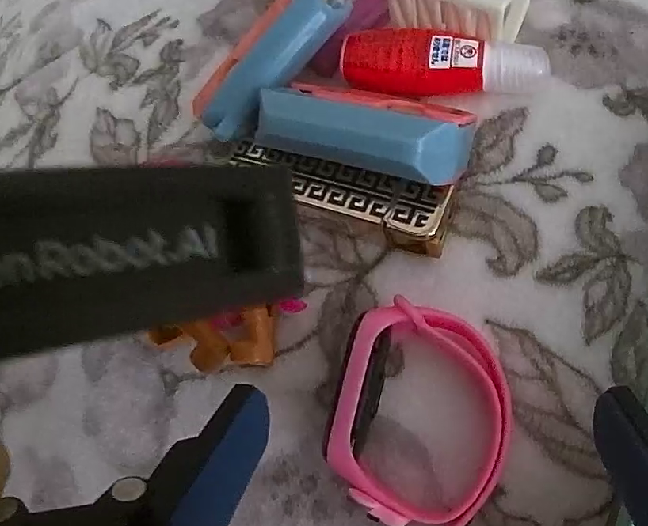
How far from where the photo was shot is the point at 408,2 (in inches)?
6.56

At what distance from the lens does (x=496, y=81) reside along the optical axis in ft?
0.516

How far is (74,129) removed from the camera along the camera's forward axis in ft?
0.757

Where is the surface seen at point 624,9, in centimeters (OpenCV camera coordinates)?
(12.6, -11.4, 16.3)

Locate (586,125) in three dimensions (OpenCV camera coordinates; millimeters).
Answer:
(93, -51, 152)

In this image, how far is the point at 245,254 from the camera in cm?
6.4

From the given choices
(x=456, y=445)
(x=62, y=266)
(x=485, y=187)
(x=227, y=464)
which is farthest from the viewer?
(x=485, y=187)

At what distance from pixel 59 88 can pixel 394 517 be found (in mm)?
283

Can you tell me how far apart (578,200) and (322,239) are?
88 millimetres

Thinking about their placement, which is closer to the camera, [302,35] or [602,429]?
[602,429]

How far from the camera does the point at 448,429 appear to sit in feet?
0.437

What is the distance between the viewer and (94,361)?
0.580 feet

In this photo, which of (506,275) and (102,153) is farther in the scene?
(102,153)

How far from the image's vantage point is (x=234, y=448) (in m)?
0.095

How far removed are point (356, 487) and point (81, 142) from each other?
208mm

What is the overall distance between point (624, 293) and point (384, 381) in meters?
0.080

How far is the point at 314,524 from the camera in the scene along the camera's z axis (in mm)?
134

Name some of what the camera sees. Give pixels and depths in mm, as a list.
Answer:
- pink wristband [419,412]: 137 mm
- red glue bottle [427,62]: 159 mm
